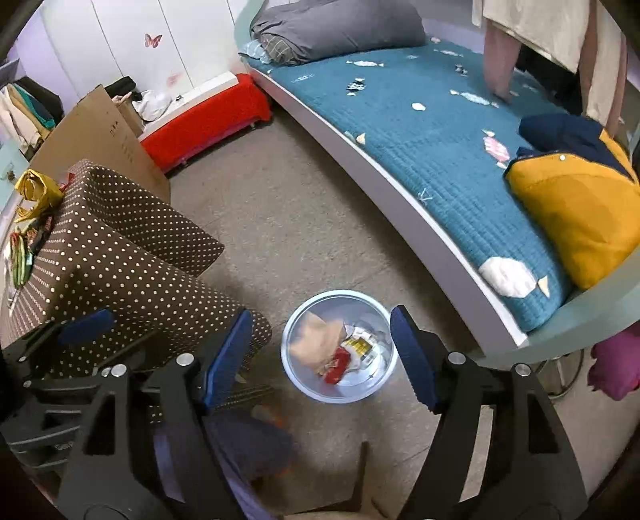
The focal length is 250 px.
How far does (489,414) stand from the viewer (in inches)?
19.66

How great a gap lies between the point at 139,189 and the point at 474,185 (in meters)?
0.601

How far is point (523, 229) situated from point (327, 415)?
0.691m

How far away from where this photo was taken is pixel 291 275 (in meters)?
0.869

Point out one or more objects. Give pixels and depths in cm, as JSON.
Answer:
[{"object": "red packet", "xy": [335, 369], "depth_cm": 61.9}, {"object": "translucent blue bin", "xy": [362, 393], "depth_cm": 41.8}, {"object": "yellow-and-white wrapper", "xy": [360, 345], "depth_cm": 66.1}]

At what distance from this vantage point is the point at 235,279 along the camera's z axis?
0.897 m

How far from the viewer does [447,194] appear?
412 millimetres

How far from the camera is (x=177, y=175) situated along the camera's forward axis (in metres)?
1.353

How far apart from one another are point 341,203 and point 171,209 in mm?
719

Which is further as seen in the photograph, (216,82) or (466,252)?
(216,82)

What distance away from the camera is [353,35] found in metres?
0.849

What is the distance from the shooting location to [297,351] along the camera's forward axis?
553 mm

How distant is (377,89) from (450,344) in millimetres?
849

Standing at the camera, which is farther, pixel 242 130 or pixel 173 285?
pixel 242 130

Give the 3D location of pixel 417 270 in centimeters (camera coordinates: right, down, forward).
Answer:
(32.5, 8.0, 79.9)

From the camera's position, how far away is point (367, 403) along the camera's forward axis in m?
0.612

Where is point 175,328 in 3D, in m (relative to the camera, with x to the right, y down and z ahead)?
(-0.177, 0.099, 0.249)

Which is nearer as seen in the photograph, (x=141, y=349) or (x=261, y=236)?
(x=141, y=349)
